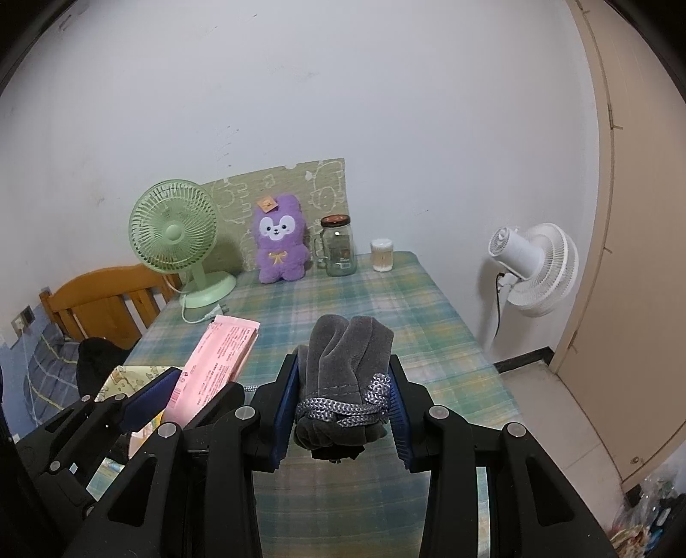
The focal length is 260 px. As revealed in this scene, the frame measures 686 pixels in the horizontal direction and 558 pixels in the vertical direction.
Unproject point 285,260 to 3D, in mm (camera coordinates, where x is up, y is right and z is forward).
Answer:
(85, -132, 623)

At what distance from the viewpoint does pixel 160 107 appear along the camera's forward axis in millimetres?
460

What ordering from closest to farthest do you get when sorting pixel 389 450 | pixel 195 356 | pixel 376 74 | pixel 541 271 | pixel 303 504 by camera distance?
pixel 195 356 → pixel 303 504 → pixel 389 450 → pixel 376 74 → pixel 541 271

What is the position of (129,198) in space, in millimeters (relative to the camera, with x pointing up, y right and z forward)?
(297, -651, 577)

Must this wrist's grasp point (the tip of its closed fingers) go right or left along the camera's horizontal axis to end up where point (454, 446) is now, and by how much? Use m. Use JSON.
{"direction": "right", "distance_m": 0.030}

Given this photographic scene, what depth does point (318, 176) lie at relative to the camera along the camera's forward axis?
63.1 centimetres

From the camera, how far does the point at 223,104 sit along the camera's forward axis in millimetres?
499

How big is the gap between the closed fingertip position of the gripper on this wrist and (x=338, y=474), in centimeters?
19.5

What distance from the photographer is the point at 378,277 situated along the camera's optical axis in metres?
0.62

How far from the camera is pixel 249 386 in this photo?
36.3 centimetres

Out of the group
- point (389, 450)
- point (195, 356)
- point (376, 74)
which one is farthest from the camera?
point (376, 74)

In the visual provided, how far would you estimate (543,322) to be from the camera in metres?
0.98

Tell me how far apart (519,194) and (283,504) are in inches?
37.88

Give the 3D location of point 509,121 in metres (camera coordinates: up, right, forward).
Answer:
(0.530, 0.515, 0.548)

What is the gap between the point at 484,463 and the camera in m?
0.06

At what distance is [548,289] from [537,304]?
0.06 meters

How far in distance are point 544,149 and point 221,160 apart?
100.5 cm

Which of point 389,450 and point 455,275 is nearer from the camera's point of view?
point 389,450

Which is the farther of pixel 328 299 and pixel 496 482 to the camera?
pixel 328 299

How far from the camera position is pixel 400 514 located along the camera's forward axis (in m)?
0.19

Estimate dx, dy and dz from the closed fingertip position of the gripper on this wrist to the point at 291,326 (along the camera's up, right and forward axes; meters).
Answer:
(-0.021, -0.094, 0.361)

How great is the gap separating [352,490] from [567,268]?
26.68 inches

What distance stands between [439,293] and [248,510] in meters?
0.54

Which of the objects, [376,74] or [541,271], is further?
[541,271]

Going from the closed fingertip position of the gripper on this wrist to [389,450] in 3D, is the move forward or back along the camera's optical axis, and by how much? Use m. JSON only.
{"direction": "forward", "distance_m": 0.131}

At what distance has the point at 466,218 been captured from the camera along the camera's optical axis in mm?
707

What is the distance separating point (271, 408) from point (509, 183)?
88.5 centimetres
